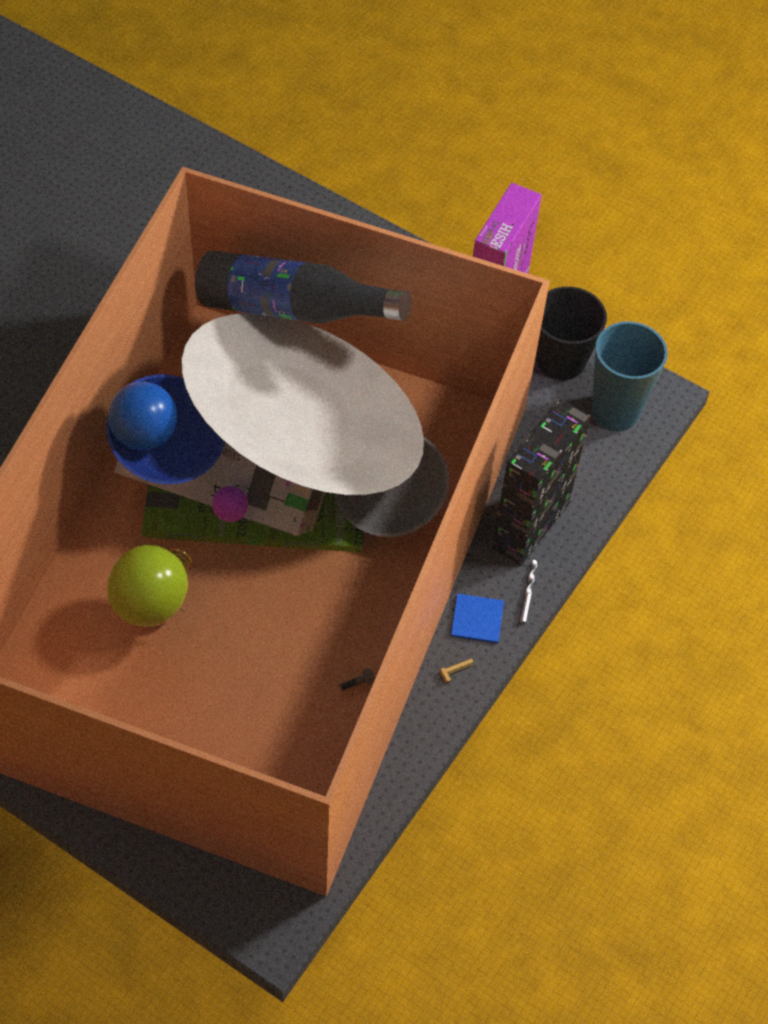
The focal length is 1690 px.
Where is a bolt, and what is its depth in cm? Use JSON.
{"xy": [359, 680], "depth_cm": 167.0}
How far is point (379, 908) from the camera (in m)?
2.310
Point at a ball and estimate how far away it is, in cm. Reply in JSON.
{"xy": [142, 416], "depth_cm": 161.4}
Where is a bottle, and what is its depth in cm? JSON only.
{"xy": [291, 290], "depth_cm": 171.2}
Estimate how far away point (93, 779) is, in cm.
153.7
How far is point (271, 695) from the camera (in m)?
1.670
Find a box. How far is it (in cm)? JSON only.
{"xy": [539, 481], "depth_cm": 162.9}
